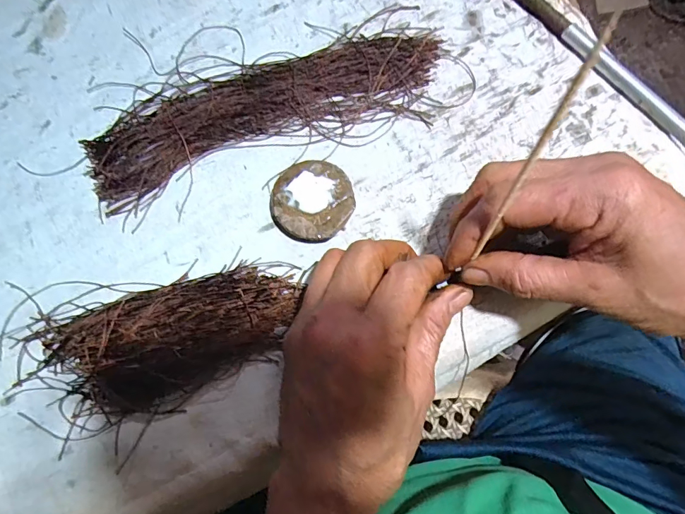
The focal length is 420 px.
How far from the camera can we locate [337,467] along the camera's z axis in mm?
184

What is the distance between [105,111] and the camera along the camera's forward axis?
28.7 cm

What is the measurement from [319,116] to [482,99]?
0.340 ft

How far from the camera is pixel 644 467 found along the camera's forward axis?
1.185 ft

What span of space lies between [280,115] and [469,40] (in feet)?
0.435

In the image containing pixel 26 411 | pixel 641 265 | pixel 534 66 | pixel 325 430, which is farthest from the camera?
pixel 534 66

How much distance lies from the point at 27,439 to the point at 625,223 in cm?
31.5

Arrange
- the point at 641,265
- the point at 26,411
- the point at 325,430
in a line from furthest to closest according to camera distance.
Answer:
the point at 26,411 → the point at 325,430 → the point at 641,265

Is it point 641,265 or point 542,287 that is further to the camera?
point 542,287

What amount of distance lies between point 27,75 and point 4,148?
0.185ft

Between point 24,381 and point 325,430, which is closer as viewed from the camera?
point 325,430

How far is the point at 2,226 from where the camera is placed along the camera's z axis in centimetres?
27.0

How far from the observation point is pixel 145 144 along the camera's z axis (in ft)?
0.901

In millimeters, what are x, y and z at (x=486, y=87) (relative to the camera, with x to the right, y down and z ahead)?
(92, -108, 268)

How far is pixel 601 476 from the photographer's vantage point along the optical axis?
0.356 metres

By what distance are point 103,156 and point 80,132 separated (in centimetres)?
2.9

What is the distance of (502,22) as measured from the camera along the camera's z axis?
10.90 inches

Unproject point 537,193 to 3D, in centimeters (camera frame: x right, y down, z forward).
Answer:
(8.1, -2.6, 17.4)

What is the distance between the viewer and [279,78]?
0.908ft

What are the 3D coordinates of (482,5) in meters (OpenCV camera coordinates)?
(0.093, -0.168, 0.281)

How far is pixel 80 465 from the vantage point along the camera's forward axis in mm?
229

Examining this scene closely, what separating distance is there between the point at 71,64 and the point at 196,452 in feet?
0.907

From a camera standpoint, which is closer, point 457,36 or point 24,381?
point 24,381
